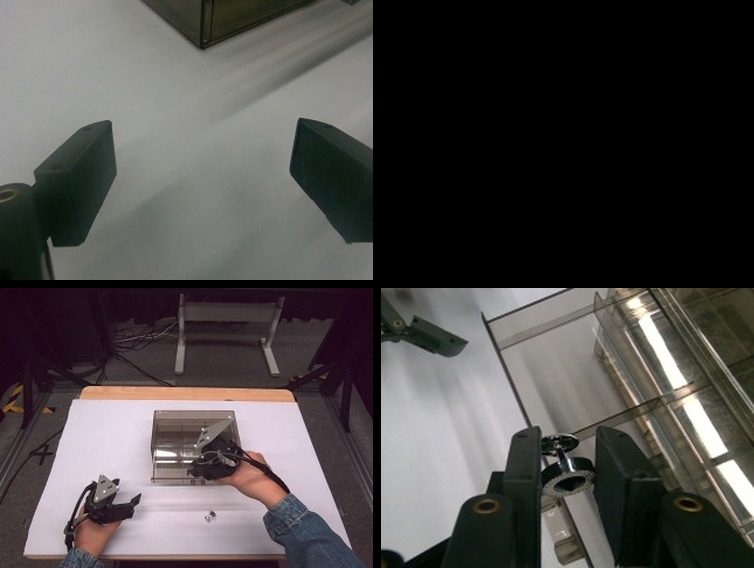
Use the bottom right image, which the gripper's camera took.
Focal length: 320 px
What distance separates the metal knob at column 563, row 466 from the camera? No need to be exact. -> 0.10 meters
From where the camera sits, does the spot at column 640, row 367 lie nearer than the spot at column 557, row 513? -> No
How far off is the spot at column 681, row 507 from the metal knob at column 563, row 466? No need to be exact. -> 0.04 meters
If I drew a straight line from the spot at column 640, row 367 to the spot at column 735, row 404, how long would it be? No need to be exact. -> 0.07 meters
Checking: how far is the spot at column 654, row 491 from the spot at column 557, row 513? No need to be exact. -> 0.08 meters
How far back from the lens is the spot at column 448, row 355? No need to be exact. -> 0.23 meters
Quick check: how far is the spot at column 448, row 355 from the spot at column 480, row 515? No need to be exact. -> 0.20 meters
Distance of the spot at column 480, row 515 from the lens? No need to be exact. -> 0.06 meters
